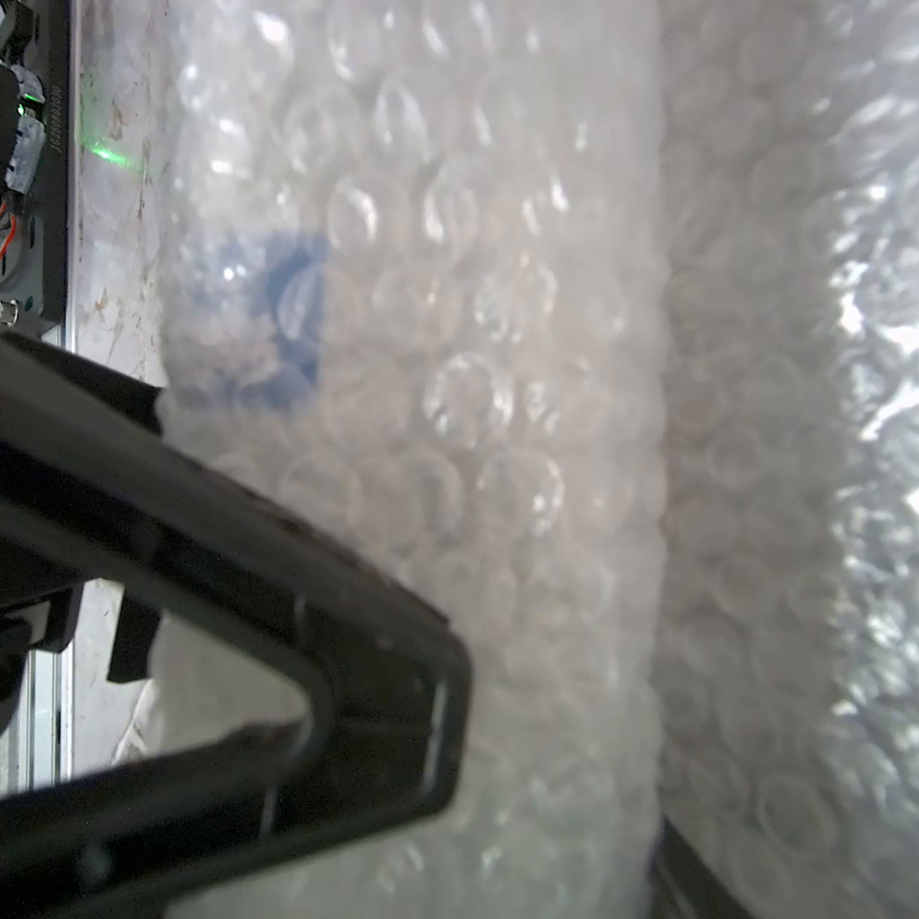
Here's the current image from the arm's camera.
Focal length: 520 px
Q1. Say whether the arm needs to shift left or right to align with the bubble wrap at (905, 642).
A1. right

